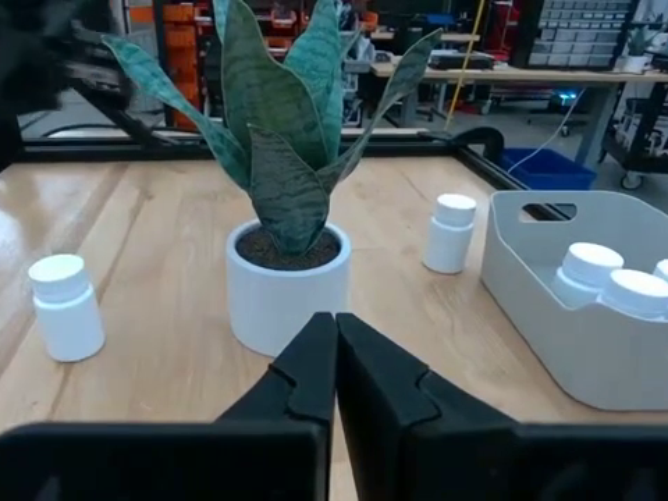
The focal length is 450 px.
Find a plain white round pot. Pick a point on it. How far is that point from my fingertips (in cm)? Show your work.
Where the fingertips would meet: pixel (331, 327), depth ≈ 10.9 cm
Plain white round pot: pixel (285, 284), depth ≈ 30.5 cm
Forward = object depth − fingertip depth = 30.5 − 10.9 = 19.6 cm
Right of the fingertips ≈ -1.2 cm
Down from the fingertips ≈ 0.4 cm
Total distance = √(forward² + right² + down²) = √(19.6² + (-1.2)² + 0.4²) = 19.6 cm
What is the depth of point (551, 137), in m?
3.37
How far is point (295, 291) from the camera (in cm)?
30.9
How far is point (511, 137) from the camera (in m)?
3.60
